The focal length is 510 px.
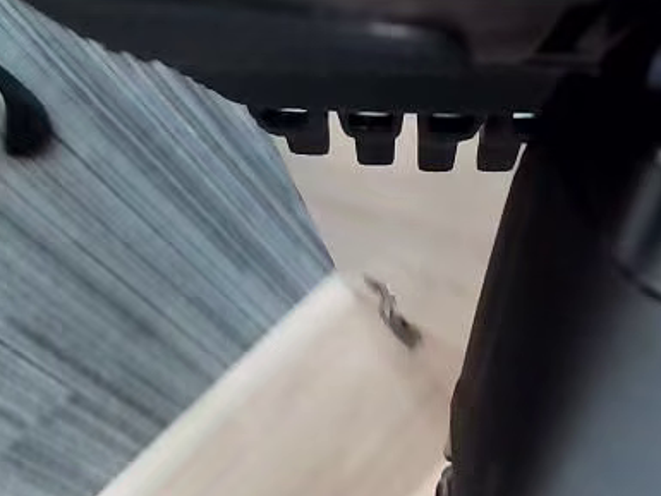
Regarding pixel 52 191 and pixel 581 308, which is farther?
pixel 52 191

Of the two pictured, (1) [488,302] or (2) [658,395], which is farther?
(1) [488,302]

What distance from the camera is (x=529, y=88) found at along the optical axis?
0.228 ft

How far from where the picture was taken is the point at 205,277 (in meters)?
0.641

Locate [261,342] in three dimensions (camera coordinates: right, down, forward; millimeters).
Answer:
(-87, 123, 691)

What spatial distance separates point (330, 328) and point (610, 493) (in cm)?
61.7

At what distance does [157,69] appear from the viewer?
56.5 centimetres

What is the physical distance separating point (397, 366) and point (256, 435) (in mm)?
199

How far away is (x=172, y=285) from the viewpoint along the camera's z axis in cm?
62.8

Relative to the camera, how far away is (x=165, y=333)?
640 mm

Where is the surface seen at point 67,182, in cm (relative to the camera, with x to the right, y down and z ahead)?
(-25.9, -6.6, 56.2)

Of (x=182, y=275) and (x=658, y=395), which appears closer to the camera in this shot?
(x=658, y=395)

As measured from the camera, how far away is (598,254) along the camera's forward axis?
42mm

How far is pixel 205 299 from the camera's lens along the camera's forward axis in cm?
64.8

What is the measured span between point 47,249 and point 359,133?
534mm

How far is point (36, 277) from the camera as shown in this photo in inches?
22.57

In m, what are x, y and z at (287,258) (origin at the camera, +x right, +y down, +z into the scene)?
(-0.053, 0.013, 0.675)

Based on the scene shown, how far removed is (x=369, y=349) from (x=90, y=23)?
64.9cm

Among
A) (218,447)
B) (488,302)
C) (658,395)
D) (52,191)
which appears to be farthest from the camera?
(218,447)

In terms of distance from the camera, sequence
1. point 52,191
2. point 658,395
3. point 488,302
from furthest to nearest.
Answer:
point 52,191 > point 488,302 > point 658,395

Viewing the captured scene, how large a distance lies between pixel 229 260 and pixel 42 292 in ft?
0.609

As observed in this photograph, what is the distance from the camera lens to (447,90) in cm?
7.7

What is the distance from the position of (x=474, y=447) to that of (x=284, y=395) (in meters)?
0.615
